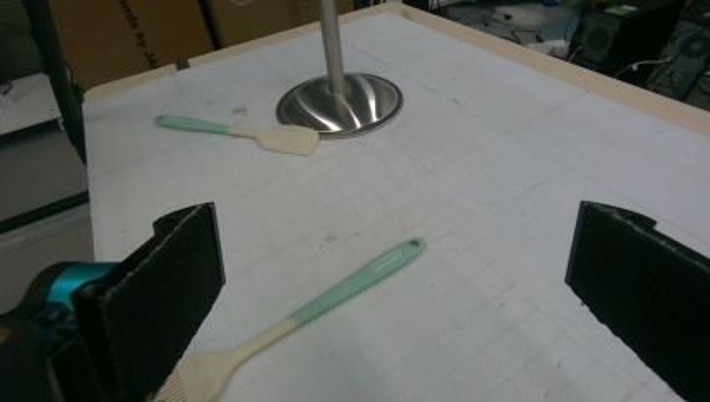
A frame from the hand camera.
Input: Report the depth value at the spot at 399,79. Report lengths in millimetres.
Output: 458 millimetres.
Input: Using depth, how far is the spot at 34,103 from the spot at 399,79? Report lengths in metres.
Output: 2.126 metres.
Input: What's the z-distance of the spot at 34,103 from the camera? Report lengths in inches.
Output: 70.0 inches.
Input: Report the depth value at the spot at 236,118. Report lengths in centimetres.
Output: 42.4 centimetres.
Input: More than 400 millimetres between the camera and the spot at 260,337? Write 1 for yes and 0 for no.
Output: 0
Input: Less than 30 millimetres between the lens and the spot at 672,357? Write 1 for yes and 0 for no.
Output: 0
